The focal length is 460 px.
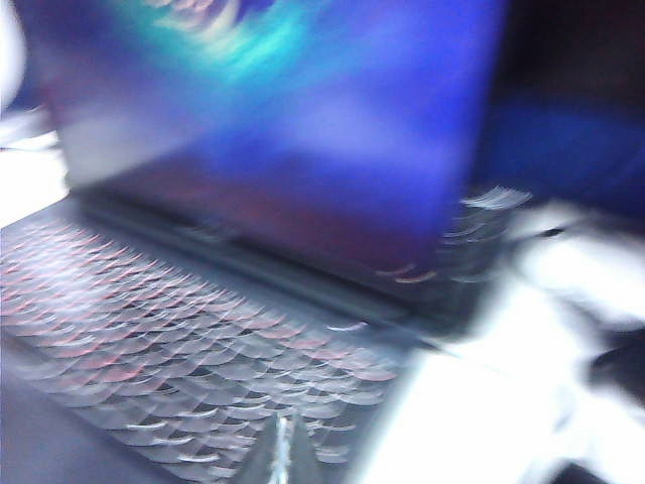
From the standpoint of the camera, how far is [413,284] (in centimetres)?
27.1

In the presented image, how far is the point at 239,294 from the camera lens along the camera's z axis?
318mm

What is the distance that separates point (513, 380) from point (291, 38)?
0.235 m

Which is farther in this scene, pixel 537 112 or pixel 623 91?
pixel 537 112

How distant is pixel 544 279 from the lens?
366mm

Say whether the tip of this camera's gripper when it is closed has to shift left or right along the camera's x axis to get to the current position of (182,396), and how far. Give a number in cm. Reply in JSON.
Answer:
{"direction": "left", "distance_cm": 7.0}

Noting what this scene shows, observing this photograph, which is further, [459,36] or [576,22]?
[576,22]

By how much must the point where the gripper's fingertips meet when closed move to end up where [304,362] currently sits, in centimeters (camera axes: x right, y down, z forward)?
(-0.5, 3.5, 17.5)

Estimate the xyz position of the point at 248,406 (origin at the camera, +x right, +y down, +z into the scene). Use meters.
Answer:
(-0.043, 0.089, 0.246)

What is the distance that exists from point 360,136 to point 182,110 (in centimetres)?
12.8

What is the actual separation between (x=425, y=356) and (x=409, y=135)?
145mm

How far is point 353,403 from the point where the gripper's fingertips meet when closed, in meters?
0.163

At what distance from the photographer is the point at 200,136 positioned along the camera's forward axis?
0.989 feet

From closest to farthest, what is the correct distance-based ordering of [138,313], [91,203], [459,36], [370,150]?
[459,36], [370,150], [138,313], [91,203]

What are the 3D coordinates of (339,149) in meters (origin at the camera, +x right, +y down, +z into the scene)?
(0.006, -0.050, 0.252)

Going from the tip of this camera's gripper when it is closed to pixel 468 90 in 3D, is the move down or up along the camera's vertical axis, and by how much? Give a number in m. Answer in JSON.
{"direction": "up", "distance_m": 0.104}

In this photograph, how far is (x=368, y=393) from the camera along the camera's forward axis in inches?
10.00

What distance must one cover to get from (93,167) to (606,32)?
0.381 m

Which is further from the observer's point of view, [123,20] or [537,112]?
[537,112]

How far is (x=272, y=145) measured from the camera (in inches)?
10.78

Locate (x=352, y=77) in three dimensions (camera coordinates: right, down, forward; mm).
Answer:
(12, -81, 228)

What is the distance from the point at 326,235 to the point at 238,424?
118 mm

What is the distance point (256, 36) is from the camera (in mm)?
245

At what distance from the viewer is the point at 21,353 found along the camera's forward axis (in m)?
0.274

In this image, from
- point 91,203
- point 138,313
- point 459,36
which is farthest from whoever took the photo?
point 91,203

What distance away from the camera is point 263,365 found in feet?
0.881

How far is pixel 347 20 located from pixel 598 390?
10.07 inches
